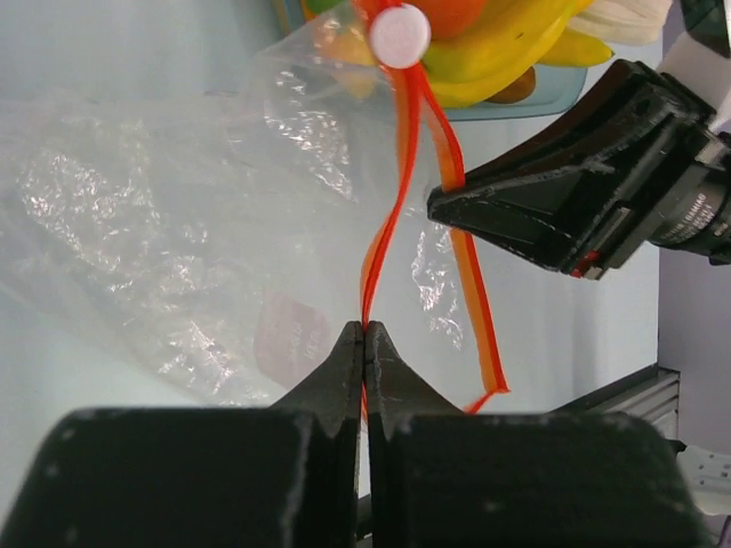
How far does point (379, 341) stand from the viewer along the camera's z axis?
123mm

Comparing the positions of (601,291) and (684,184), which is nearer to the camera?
(684,184)

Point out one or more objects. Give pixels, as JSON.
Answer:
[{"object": "white slider", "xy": [400, 34]}, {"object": "red-orange zipper", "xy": [383, 228]}, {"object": "orange", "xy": [457, 14]}]

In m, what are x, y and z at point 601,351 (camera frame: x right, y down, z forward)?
(0.360, 0.114, 0.687)

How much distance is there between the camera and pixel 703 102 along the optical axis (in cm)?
20.9

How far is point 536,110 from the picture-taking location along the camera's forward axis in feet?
1.440

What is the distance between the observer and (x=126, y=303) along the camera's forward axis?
1.028ft

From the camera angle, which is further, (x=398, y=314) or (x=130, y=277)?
(x=398, y=314)

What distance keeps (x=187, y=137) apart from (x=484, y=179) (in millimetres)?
219

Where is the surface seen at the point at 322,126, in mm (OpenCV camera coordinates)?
(-39, -125, 367)

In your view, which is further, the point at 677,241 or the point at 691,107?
the point at 677,241

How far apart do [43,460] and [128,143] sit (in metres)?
0.329

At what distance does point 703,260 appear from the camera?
2.573 feet

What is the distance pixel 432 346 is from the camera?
48.5 cm

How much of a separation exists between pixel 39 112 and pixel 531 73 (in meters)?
0.437

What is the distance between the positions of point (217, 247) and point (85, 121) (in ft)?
0.389

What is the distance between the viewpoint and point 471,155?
496 mm

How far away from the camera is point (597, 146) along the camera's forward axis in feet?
0.705
